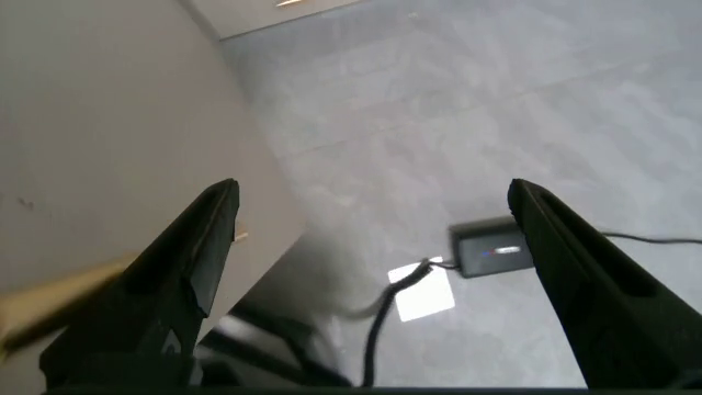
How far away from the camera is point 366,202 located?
76.1cm

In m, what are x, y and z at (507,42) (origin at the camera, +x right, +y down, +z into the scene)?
(0.333, -0.326, 0.750)

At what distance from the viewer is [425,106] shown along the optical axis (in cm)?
75.1

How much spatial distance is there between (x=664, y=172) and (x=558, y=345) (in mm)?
423

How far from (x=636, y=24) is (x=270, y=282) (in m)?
0.937

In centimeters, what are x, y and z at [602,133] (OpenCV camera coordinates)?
(53.1, -13.4, 74.4)

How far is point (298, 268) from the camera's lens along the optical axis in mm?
770

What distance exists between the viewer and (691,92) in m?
0.736

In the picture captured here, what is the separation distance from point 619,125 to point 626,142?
0.038 metres

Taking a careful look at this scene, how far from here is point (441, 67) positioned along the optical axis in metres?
0.749

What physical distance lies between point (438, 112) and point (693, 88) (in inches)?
20.76

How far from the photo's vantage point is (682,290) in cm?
76.6

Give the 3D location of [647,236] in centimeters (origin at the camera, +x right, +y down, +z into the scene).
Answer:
(62.8, 8.2, 74.6)

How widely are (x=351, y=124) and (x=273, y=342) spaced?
1.450ft

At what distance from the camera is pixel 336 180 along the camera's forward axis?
757mm

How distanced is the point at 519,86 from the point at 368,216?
41.9 cm

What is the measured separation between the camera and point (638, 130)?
73.8 centimetres

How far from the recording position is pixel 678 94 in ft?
2.414
